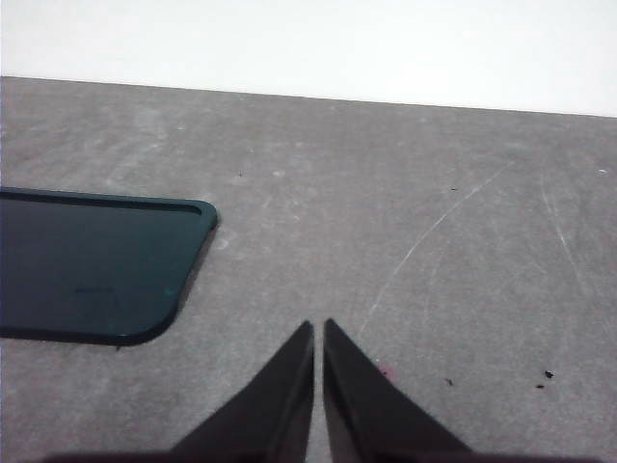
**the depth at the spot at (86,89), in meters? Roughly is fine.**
0.66 m

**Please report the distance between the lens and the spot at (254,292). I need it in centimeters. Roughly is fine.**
31 cm

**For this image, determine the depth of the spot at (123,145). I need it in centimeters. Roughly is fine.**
50 cm

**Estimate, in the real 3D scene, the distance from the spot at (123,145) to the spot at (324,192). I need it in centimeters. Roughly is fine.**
25 cm

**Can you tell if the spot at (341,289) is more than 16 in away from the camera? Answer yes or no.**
No

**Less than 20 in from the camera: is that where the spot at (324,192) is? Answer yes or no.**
Yes

